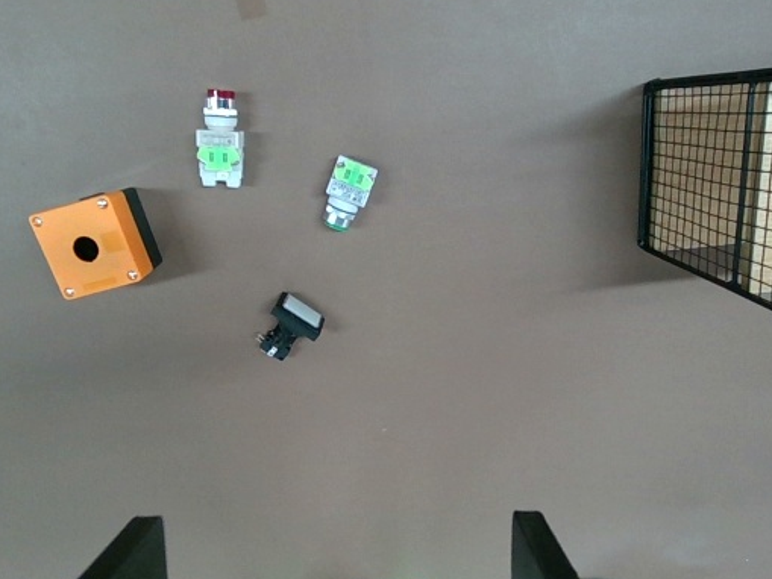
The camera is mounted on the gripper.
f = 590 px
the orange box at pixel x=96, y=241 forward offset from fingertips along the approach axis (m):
0.339
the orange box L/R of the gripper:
left
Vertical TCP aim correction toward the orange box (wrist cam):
up
